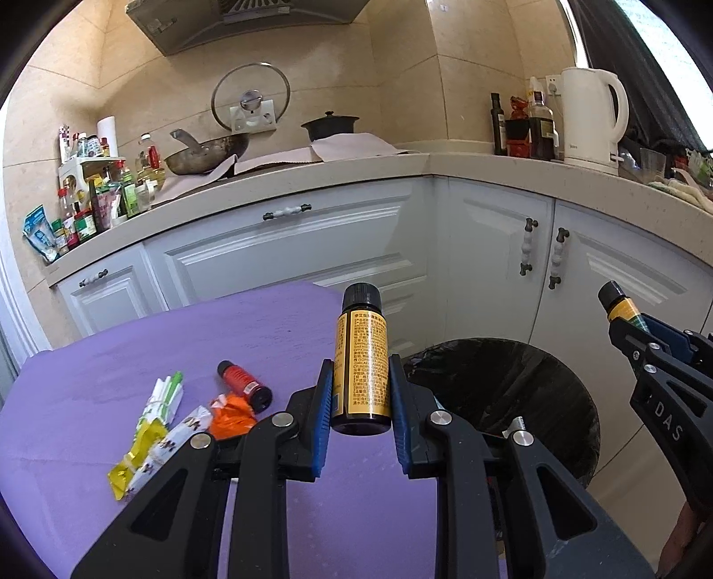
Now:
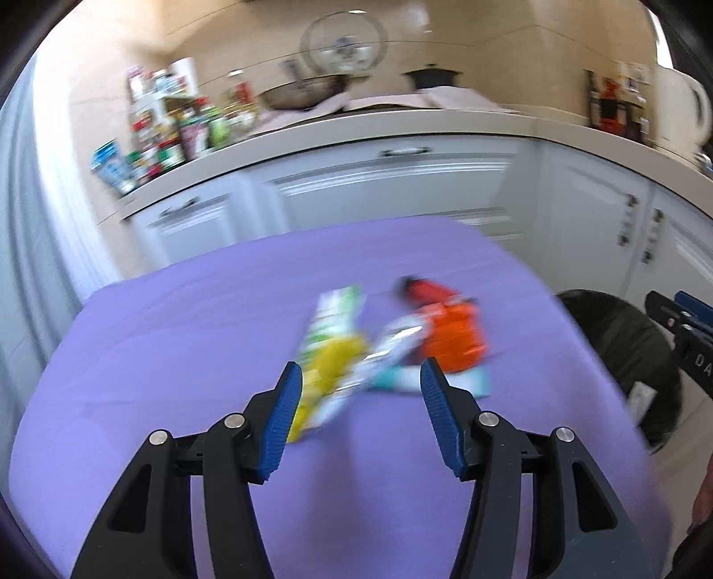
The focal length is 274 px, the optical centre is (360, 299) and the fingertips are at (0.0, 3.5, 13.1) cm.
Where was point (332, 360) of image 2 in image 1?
[142, 442]
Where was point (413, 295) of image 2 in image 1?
[226, 380]
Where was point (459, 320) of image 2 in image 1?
[230, 412]
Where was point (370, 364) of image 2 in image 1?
[161, 447]
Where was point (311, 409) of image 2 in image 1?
[129, 477]
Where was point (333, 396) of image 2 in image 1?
[138, 469]
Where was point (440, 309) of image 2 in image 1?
[225, 400]
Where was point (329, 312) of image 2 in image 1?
[154, 399]
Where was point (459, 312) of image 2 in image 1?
[233, 405]
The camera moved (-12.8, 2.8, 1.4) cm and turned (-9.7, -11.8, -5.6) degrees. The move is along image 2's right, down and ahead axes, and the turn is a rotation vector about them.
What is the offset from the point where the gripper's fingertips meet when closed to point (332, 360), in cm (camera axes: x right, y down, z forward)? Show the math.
In image 1: (142, 442)
Lens distortion: too large to triangulate
Depth by eye ≈ 17.8 cm
Right of the camera = (x - centre x) × depth / focal length = (332 - 360) × 17.8 / 274 = -1.8 cm
Down from the camera = (y - centre y) × depth / focal length = (360 - 299) × 17.8 / 274 = 4.0 cm
Offset = (right, down, depth) - fingertips = (-1.8, 4.0, 17.8) - (0.0, 3.5, 13.1) = (-1.8, 0.5, 4.7) cm
If I closed now, would that point be between the fingertips? no
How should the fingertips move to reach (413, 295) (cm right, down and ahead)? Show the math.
In image 1: (226, 380)
Lens distortion: too large to triangulate
Depth by eye ≈ 24.0 cm
Right of the camera = (x - centre x) × depth / focal length = (413 - 360) × 24.0 / 274 = 4.6 cm
Down from the camera = (y - centre y) × depth / focal length = (295 - 299) × 24.0 / 274 = -0.4 cm
Offset = (right, down, depth) - fingertips = (4.6, -0.4, 24.0) - (0.0, 3.5, 13.1) = (4.6, -3.9, 10.9) cm
If I closed now, would that point be between the fingertips? no
